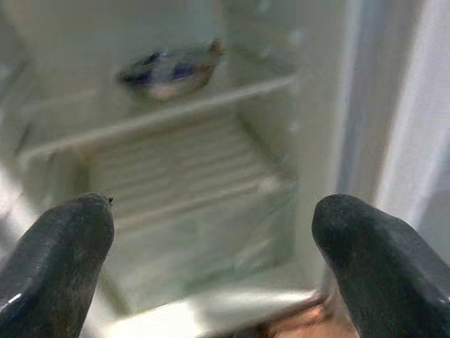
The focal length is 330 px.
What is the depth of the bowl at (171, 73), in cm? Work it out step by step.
Physical size ≈ 13.3 cm
Endpoints: (120, 83), (217, 65)
Apparent size = √((217 − 120)² + (83 − 65)²) = 99 px
Distance = focal length × physical size / apparent size = 330 × 13.3 / 99 = 44.3 cm
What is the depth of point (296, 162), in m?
0.514
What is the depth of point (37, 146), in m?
0.407
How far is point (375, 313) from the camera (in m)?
0.074
